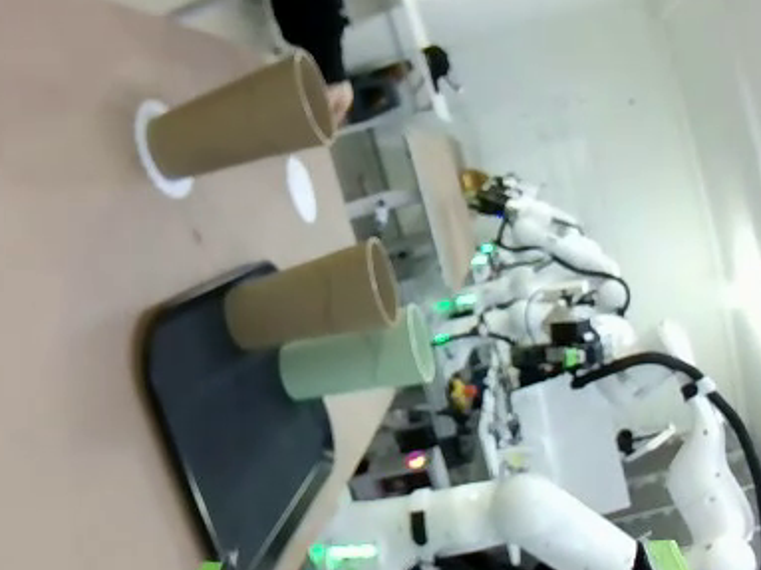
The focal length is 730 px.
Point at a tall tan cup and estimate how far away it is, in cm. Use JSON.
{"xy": [269, 114], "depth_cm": 59.1}
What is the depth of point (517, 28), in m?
5.066
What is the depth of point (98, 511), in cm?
45.3
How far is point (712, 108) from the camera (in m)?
4.259
